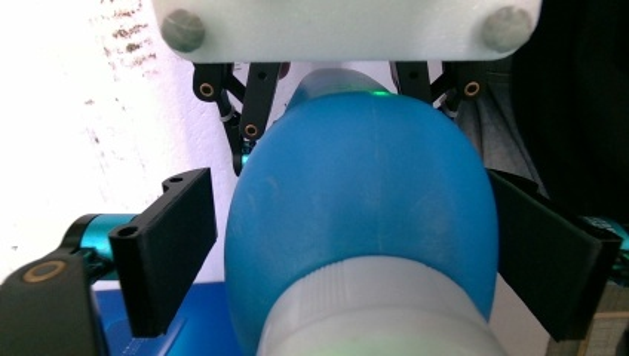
What depth does the camera see point (54,52) at? Tell me briefly. -> From the lens, point (54,52) is about 25 centimeters away.
how far away is point (195,40) from the camera in this shot
Tell me briefly. -> From where the picture was taken, point (195,40) is about 7 centimeters away.
Camera-to-point (570,301) range? Tell me briefly. -> The range from the camera to point (570,301) is 7 centimeters.
How far away does point (113,251) sit from the point where this was shot? Tell me briefly. -> Point (113,251) lies at roughly 7 centimeters from the camera.
Point (113,20) is how far from the camera? Tell me briefly. -> In camera coordinates, point (113,20) has a depth of 24 centimeters.
3 centimeters — is point (432,33) closer than that to the camera? (yes/no) -> No
How far does point (113,251) sit from point (432,33)? Tell me briefly. -> A string stretched from point (432,33) to point (113,251) would measure 8 centimeters.
What's the camera's distance to point (269,242)? Tell me briefly. -> From where the picture was taken, point (269,242) is about 6 centimeters away.
